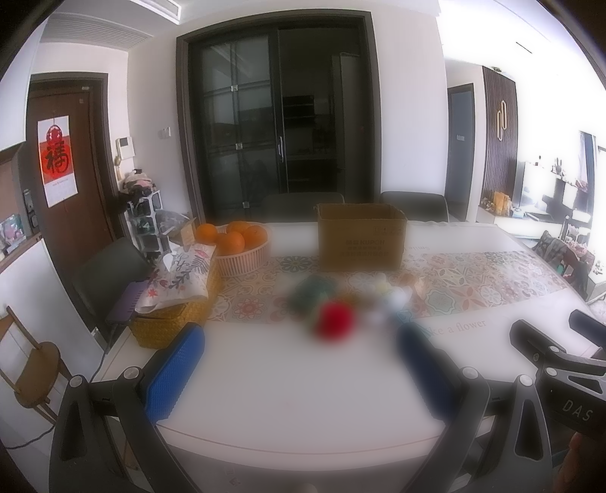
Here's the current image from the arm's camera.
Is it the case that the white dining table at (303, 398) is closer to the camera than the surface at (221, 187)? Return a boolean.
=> True
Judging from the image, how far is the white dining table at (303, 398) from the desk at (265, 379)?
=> 7.5 centimeters.
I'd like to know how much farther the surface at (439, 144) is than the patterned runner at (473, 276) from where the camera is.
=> 89.7 centimeters.
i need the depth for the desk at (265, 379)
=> 35.8 centimeters.
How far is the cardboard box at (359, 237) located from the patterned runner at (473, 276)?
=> 38.6 centimeters.
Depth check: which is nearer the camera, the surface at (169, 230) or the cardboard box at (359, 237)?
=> The cardboard box at (359, 237).
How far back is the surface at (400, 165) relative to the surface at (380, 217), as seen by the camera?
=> 88.6 centimeters.
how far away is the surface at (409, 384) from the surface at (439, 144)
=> 183.5 centimeters.
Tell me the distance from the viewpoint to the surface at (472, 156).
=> 235.3 centimeters.
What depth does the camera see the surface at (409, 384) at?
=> 32.0 centimeters.
